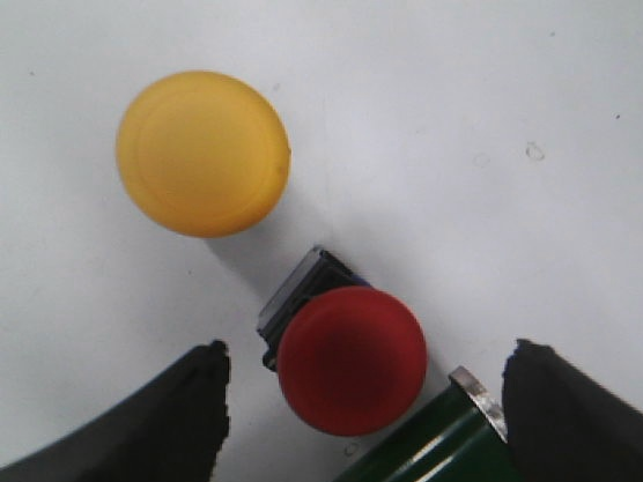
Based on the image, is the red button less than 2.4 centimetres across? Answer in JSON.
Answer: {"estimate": false}
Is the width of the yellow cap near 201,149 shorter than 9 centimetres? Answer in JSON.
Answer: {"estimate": true}
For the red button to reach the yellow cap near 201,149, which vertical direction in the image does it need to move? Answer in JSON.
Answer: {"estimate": "up"}
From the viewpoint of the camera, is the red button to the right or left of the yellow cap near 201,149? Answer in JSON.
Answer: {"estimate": "right"}
